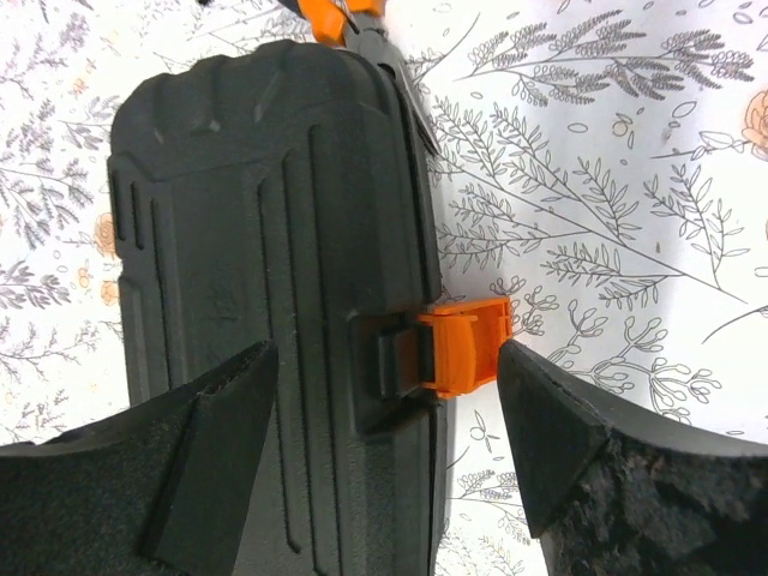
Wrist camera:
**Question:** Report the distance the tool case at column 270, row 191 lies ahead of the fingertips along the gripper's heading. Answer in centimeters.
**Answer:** Something like 5.9 cm.

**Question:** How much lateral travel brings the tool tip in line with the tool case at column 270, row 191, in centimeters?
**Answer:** Close to 4.3 cm left.

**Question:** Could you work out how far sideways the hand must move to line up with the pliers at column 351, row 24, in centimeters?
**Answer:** 1.8 cm left.

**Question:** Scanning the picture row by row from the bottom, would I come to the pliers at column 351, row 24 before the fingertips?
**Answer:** No.

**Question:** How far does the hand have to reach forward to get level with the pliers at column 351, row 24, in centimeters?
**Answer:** Close to 15.6 cm.

